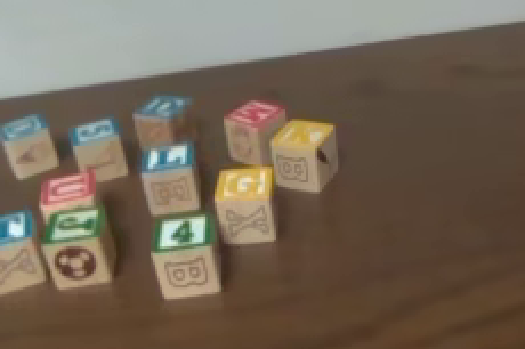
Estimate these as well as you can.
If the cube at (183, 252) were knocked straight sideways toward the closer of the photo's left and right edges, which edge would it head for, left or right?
left
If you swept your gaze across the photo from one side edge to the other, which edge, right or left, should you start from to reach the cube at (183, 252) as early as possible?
left
